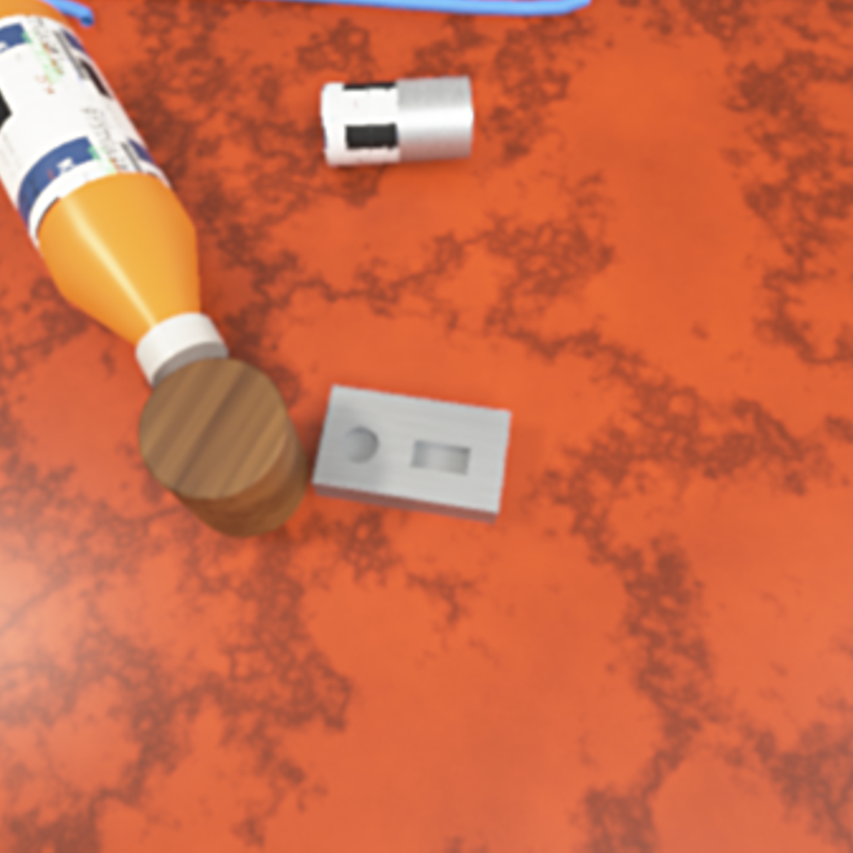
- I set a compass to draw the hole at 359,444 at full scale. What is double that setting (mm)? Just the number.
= 14
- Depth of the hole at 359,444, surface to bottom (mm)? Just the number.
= 6
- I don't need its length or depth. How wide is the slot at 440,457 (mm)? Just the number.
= 10
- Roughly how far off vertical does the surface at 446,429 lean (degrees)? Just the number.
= 89
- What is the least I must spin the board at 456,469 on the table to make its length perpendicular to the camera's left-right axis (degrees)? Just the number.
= 83
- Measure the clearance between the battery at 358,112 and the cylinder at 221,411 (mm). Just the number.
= 114
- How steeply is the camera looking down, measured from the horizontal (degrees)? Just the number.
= 71
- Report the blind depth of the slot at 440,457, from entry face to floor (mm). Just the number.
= 7
